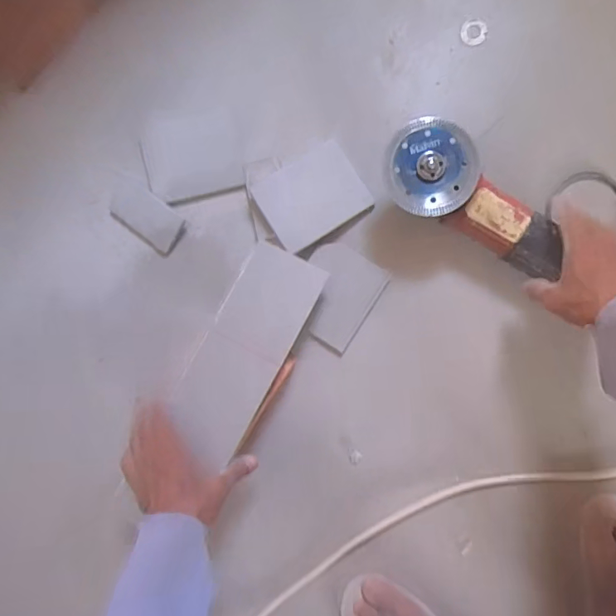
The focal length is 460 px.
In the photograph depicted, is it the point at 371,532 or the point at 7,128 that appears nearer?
the point at 371,532

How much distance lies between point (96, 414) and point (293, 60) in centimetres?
70.6

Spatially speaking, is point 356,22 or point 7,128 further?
point 7,128

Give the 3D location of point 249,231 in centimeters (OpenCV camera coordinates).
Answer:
(-7.4, -9.7, 59.0)

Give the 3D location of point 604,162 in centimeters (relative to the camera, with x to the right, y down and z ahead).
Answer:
(34.6, -16.9, 52.7)

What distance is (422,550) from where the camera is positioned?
1.884 feet

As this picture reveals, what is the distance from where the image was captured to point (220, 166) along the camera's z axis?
58.8 cm

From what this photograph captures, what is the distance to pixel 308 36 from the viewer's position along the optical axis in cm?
57.0

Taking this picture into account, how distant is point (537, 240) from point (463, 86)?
211mm

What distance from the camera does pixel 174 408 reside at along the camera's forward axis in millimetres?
513

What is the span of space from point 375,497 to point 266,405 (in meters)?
0.184

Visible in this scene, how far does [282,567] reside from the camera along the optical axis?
59.5 cm

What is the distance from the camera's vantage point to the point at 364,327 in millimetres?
573

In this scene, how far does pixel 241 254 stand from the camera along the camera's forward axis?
1.961 ft

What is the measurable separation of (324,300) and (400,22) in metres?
0.350

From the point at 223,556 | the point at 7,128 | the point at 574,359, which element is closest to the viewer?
the point at 574,359

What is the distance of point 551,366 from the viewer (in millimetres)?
545

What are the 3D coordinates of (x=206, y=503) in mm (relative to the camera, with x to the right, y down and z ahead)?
(-103, 200, 480)

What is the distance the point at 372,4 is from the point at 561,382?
51.1 centimetres

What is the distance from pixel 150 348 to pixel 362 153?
0.373 m

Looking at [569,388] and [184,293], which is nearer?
[569,388]

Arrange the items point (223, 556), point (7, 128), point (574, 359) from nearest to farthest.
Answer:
1. point (574, 359)
2. point (223, 556)
3. point (7, 128)

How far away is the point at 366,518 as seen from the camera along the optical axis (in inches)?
22.60
